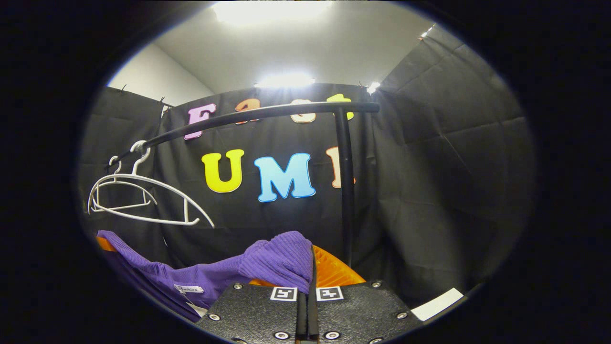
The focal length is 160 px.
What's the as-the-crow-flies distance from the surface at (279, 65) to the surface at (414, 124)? Approximately 100.0 inches
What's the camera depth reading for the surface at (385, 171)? Approximately 33.0 inches
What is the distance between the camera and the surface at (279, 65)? Approximately 77.4 inches
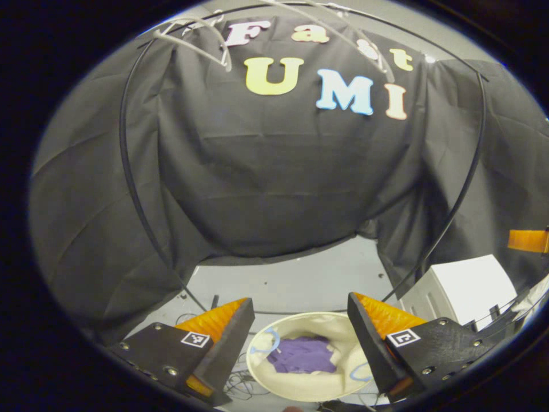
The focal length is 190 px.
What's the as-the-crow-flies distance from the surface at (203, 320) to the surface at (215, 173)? Approximately 41.4 inches
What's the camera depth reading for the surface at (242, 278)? Approximately 43.1 inches
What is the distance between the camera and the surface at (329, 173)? Approximately 39.0 inches
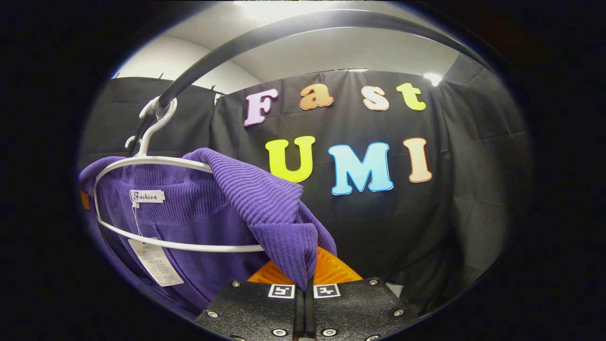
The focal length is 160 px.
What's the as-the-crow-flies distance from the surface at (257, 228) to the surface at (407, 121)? Approximately 40.1 inches
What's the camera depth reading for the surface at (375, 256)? Approximately 30.2 inches
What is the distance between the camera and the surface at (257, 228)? Approximately 3.4 inches
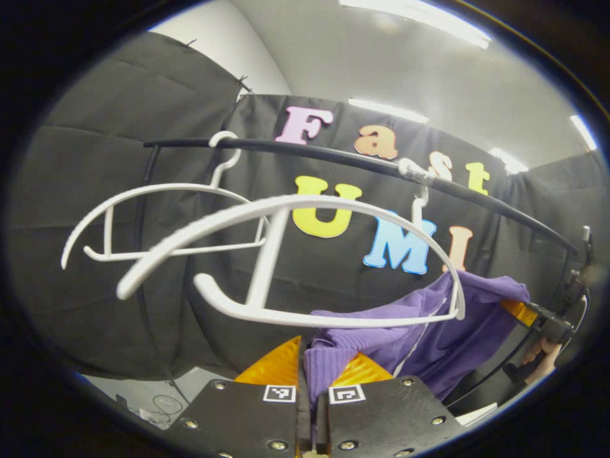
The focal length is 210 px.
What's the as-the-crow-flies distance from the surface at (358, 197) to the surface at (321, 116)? Approximately 25.9 inches
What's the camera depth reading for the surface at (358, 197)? Approximately 42.3 inches
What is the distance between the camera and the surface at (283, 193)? Approximately 43.3 inches
